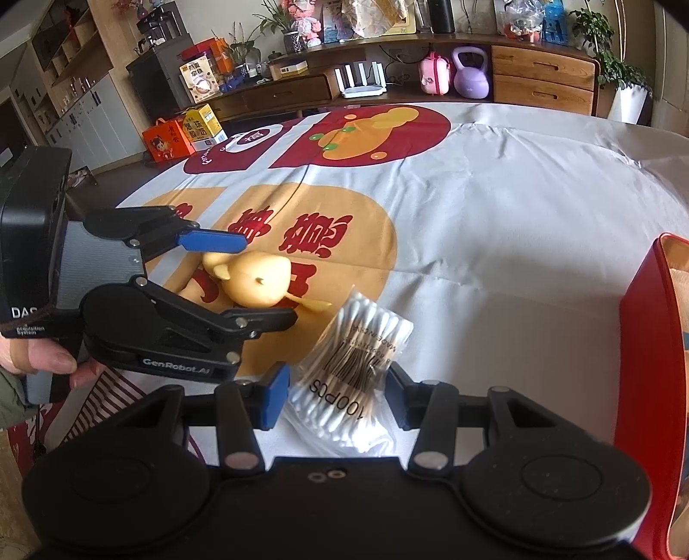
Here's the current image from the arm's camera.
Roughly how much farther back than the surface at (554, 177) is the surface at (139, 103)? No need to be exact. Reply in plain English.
The depth of the surface at (139, 103) minus the depth of the surface at (554, 177) comes out to 1746 mm.

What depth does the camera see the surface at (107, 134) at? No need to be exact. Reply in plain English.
In this image, the depth of the surface at (107, 134) is roughly 2311 mm.

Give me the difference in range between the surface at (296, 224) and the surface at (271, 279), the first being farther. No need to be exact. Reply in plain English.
Subtracting the depth of the surface at (271, 279) from that of the surface at (296, 224) gives 83 mm.

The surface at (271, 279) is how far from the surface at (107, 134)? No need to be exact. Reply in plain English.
In the real scene, the surface at (107, 134) and the surface at (271, 279) are separated by 3485 mm, point to point.

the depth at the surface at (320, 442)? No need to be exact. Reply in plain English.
From the lens, the surface at (320, 442) is about 134 mm away.

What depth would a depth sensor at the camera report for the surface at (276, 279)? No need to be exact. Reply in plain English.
Along the camera's viewing axis, the surface at (276, 279) is 214 mm out.

